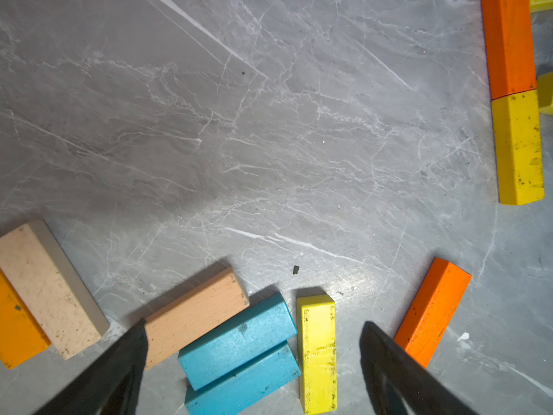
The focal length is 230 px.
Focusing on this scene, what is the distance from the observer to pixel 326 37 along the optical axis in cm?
18.7

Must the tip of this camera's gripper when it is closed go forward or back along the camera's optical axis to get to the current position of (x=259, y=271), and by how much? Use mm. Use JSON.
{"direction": "forward", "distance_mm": 96}

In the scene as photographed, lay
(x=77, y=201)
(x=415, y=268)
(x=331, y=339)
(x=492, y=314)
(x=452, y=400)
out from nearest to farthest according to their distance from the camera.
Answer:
(x=452, y=400), (x=77, y=201), (x=331, y=339), (x=415, y=268), (x=492, y=314)

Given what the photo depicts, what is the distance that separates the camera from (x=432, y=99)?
21.4cm

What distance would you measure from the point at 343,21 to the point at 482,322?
0.293 m

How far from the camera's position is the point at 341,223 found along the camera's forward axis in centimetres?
20.5

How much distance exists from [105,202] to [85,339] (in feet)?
0.298

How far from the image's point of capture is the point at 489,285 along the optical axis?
248mm

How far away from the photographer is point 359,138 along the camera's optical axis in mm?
201

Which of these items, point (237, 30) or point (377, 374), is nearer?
point (377, 374)

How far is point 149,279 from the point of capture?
17.2cm

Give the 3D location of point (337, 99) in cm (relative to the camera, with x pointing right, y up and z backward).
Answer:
(4.9, 8.3, -19.4)

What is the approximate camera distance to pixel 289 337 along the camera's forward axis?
0.616ft

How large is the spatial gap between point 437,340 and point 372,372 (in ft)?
0.578

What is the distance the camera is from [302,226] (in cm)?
19.7

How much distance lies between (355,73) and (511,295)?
257mm

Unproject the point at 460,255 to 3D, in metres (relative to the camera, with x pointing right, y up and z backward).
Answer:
(0.172, -0.042, -0.237)

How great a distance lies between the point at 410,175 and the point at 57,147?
28.0cm

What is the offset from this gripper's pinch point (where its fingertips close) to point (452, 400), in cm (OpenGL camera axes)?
(5.4, 0.2, 3.0)

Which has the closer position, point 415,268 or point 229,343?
point 229,343

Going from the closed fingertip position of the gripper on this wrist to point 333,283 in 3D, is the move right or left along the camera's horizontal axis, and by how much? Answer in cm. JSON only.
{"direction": "right", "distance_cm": 5.7}

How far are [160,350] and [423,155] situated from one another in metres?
0.262

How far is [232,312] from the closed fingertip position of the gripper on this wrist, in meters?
0.086

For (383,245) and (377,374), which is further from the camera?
(383,245)

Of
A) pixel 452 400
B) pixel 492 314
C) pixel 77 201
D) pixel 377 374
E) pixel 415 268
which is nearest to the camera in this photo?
pixel 452 400

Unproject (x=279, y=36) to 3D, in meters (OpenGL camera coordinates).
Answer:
(0.001, 0.124, -0.179)

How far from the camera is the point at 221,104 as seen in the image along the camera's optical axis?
17.3cm
